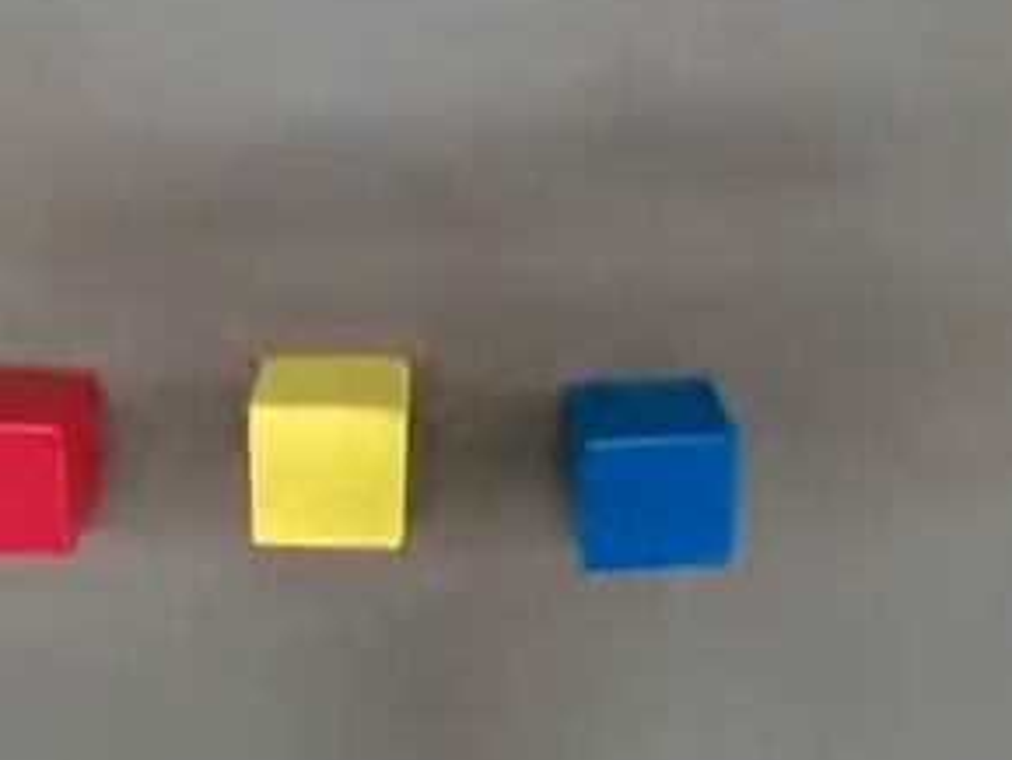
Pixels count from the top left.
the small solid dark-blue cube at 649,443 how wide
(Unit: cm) about 5.3 cm
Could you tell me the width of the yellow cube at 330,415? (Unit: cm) about 5.0 cm
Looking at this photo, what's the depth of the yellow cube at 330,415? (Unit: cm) about 42.6 cm
